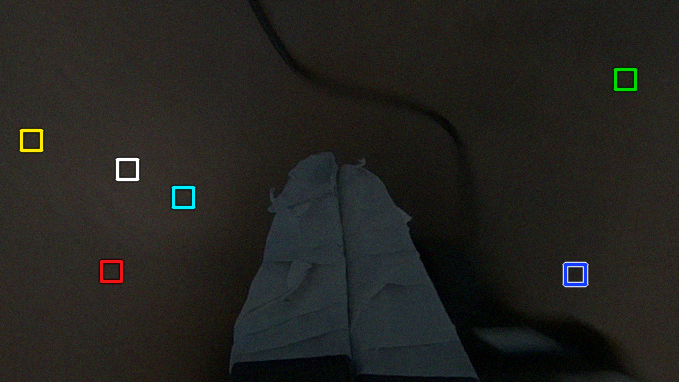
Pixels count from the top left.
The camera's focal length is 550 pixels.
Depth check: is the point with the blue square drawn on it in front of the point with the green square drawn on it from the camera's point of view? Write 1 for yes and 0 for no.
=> 0
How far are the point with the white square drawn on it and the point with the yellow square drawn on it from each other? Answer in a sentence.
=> I get 10 cm.
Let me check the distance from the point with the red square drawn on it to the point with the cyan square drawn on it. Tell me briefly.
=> Straight line: 13 cm.
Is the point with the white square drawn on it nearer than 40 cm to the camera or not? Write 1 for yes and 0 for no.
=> 0
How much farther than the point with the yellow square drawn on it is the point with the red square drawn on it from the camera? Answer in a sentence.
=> The point with the red square drawn on it is farther by 10 cm.
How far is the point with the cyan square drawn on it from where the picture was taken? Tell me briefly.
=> Looks like 59 cm.
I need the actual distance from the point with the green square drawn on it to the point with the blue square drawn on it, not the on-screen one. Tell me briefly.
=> approx 30 cm
